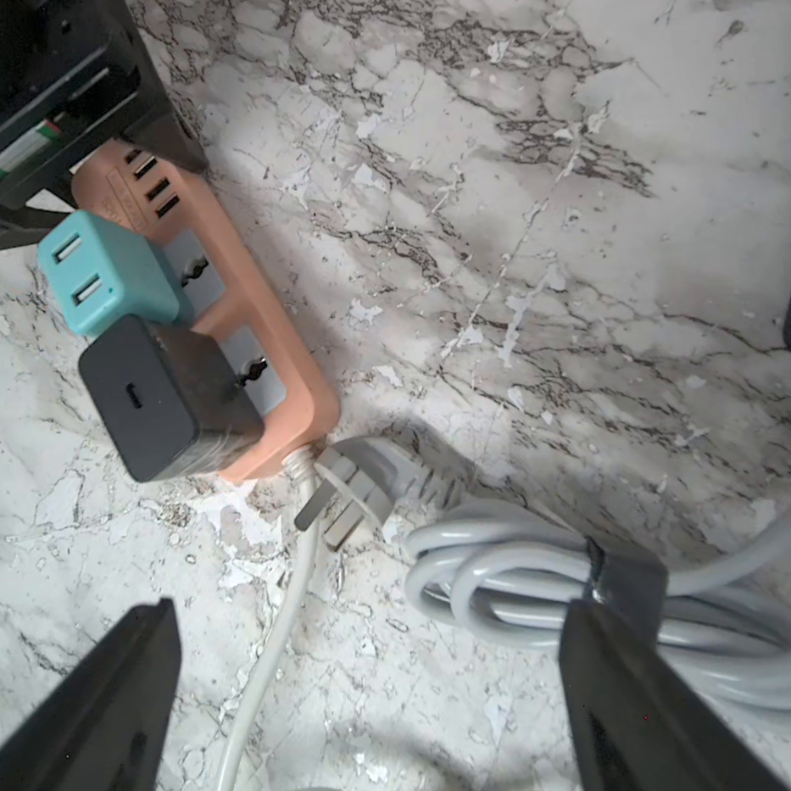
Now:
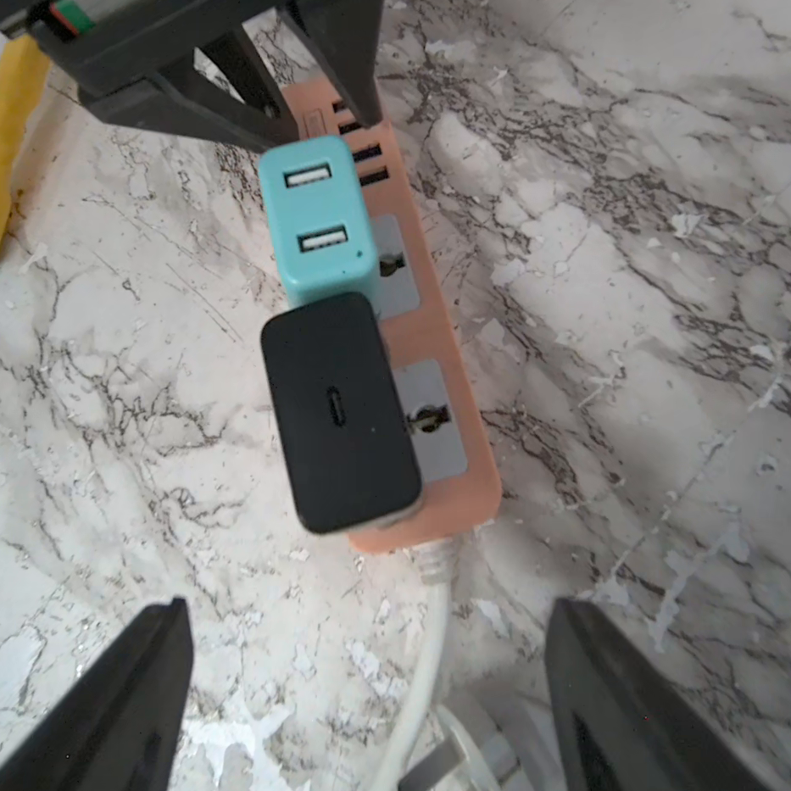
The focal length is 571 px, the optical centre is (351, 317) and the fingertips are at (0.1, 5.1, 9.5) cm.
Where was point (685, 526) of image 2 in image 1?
[518, 276]
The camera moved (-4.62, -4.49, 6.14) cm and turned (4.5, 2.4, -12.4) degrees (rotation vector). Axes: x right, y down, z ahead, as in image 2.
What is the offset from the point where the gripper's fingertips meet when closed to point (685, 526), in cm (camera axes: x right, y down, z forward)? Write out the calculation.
Same point in image 1: (518, 276)
Lens distortion: small
Corrected for the turn = (518, 276) rotated by (-4.5, -2.4, 12.4) degrees = (493, 355)
Shift in x = 493 - 685 = -192 px
Pixels from centre = 493 - 351 = 142 px
Depth = (focal length × move right - pixels from centre × move ahead) / shift = (571 × (-4.62) - 142 × 6.14) / (-192) = (-2638.02 - 871.88) / (-192) = -3509.9 / (-192) = 18.3 cm
Right of the camera ≈ 10.7 cm
Down from the camera ≈ 6.3 cm
Offset = (right, down, depth) - fingertips = (10.7, 6.3, 18.3) - (0.1, 5.1, 9.5) = (10.6, 1.2, 8.8) cm
Would closing now pinch that exact spot? no
